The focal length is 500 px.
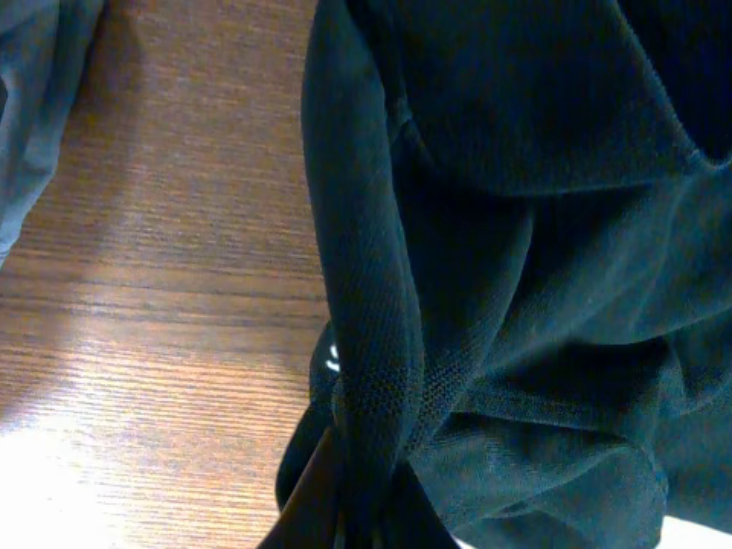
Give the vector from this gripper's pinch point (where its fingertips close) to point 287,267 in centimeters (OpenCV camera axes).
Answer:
(-2.8, -3.6, 8.9)

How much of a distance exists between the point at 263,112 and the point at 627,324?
158mm

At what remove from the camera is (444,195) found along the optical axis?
172mm

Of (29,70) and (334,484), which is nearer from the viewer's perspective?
(334,484)

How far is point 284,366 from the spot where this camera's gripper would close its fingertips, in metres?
0.097

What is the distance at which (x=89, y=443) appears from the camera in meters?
0.183

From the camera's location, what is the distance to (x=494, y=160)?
0.168 metres

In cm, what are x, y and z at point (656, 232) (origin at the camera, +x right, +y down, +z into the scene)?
(10.8, -1.6, 18.3)

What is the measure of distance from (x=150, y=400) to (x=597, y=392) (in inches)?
6.60

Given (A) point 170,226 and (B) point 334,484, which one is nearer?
(B) point 334,484

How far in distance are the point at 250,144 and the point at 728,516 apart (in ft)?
0.827

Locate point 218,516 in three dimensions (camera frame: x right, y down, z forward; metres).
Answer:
(-0.057, 0.094, 0.191)

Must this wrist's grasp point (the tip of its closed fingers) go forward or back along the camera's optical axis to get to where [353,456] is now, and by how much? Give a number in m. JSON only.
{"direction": "back", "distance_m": 0.017}

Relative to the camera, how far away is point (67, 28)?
0.511 feet

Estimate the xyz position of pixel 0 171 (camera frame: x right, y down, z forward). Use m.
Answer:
(-0.106, -0.030, 0.142)

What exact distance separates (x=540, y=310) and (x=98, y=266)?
155 millimetres

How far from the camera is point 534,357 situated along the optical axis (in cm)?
18.0

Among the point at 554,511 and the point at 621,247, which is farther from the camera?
the point at 554,511

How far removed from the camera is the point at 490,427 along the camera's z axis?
176mm

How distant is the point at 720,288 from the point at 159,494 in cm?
23.1

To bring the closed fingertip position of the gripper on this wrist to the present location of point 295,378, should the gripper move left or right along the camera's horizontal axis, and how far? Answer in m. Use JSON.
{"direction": "left", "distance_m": 0.026}

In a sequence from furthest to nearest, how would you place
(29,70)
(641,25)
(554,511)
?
(554,511) → (641,25) → (29,70)

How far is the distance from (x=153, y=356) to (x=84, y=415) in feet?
0.111

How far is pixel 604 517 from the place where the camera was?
0.197m

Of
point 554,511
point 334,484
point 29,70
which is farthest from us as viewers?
point 554,511

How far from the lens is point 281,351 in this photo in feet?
0.613

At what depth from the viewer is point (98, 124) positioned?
17.1 cm
